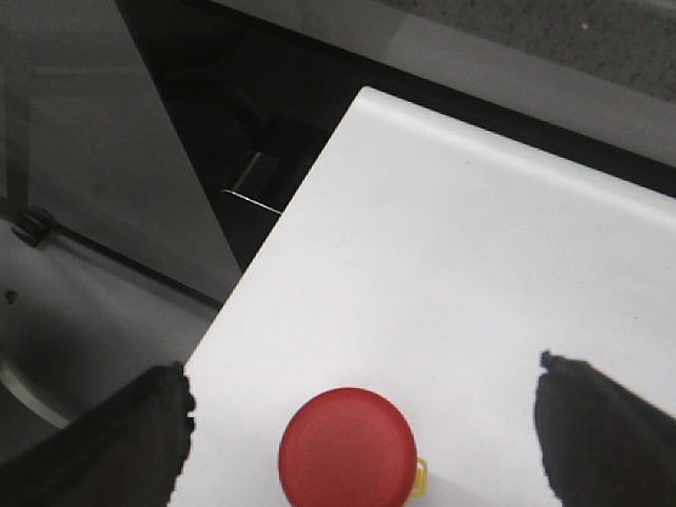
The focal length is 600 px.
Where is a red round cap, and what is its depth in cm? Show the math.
Pixel: (346, 455)
Edge pixels: (279, 460), (416, 460)
Apparent span = 416 - 279 = 137 px
Physical span ≈ 3.8 cm
Depth = focal length × physical span / apparent span = 600 × 3.8 / 137 = 16.6 cm
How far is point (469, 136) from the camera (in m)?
0.305
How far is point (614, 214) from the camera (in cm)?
28.4
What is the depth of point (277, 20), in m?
0.321
